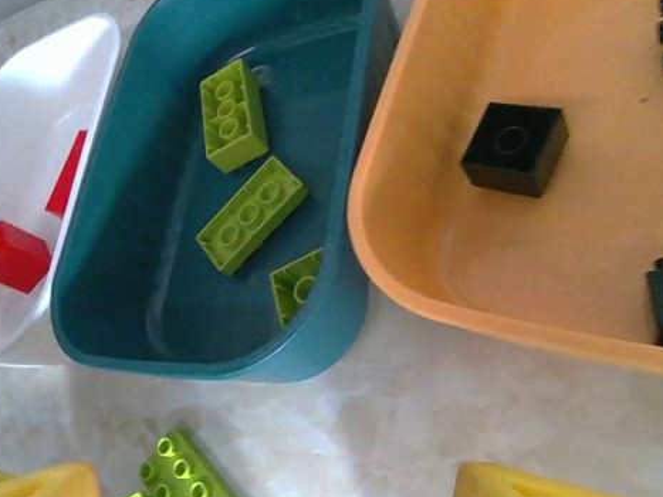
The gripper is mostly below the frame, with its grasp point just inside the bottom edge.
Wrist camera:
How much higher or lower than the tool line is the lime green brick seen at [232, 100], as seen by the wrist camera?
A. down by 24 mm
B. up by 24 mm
B
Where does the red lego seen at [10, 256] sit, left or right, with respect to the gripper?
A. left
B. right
A
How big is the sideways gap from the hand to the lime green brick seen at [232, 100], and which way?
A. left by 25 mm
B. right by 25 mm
A
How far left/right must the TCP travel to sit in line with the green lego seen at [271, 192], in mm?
left by 1 mm
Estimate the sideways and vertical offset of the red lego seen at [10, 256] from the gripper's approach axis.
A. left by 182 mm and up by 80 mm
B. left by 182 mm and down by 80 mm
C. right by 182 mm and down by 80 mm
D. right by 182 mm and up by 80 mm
B
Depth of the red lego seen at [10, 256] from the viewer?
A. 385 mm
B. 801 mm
A
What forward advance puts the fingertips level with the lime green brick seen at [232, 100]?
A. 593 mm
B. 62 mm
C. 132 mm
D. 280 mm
D
